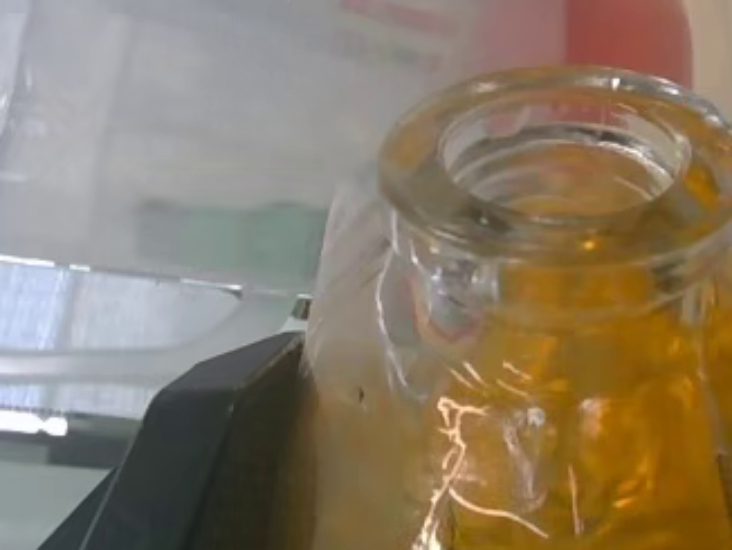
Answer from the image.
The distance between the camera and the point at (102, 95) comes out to 29 cm.
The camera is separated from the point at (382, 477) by 8 cm.
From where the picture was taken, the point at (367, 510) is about 7 cm away.
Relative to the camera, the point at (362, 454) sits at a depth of 8 cm.
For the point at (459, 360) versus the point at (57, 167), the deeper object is the point at (57, 167).
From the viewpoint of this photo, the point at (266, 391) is 8 cm away.
